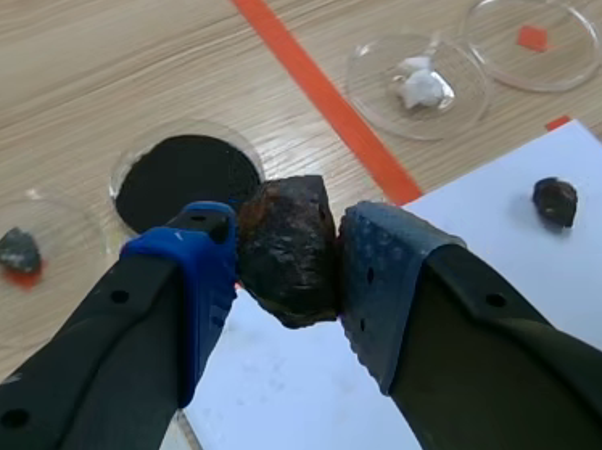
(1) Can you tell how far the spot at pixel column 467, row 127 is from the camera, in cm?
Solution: Maybe 40.7 cm.
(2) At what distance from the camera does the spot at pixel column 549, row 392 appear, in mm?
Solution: It's roughly 85 mm from the lens.
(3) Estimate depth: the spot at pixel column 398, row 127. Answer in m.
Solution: The depth is 0.403 m.
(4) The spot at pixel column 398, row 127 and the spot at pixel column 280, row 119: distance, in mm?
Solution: My estimate is 73 mm.
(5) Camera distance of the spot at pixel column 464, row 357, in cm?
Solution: The spot at pixel column 464, row 357 sits about 10.4 cm away.
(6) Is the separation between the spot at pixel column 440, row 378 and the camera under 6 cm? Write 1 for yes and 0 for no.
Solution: 0
